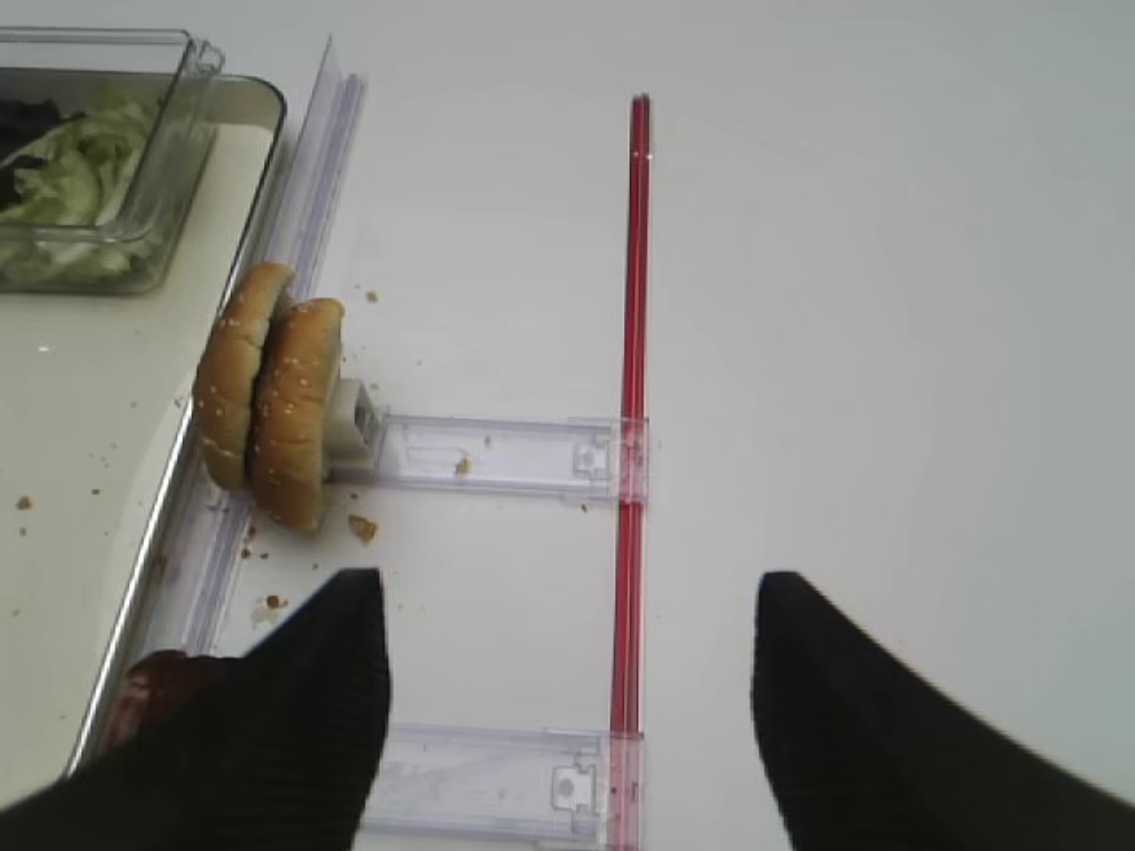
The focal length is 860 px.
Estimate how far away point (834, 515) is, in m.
0.36
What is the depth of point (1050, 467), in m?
0.38
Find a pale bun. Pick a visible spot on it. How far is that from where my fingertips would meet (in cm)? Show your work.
Where the fingertips would meet: at (571, 638), depth ≈ 11.9 cm
Pale bun: at (226, 371), depth ≈ 29.6 cm
Forward = object depth - fingertip depth = 29.6 - 11.9 = 17.7 cm
Right of the fingertips ≈ -11.8 cm
Down from the fingertips ≈ -4.2 cm
Straight-line distance = √(forward² + right² + down²) = √(17.7² + (-11.8)² + (-4.2)²) = 21.7 cm
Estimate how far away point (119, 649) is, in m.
0.32
